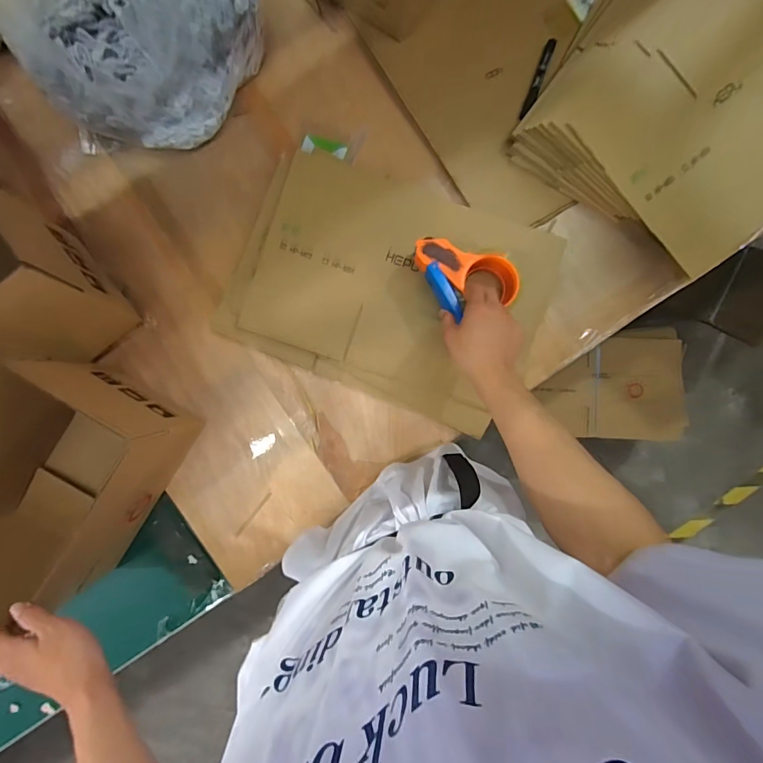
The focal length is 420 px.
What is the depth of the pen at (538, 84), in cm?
64.7
